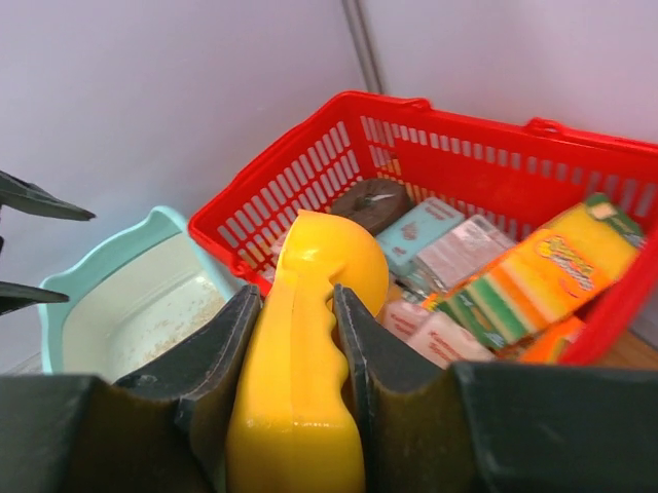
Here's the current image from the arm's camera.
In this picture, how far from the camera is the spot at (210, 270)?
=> 24.6 in.
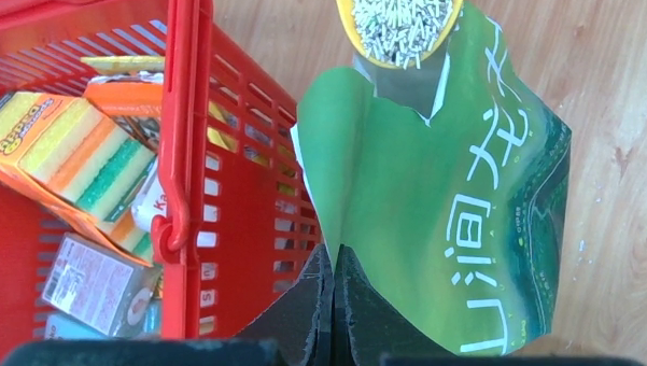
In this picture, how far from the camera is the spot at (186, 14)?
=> 9.6 in.
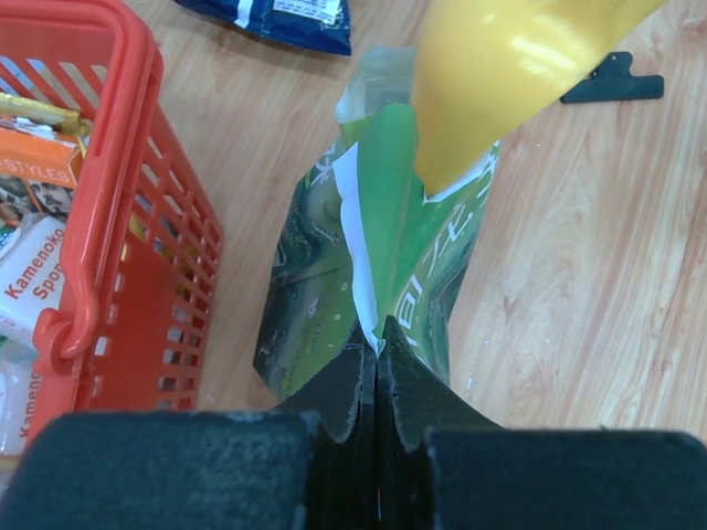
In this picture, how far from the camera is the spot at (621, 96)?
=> 17.6 in.
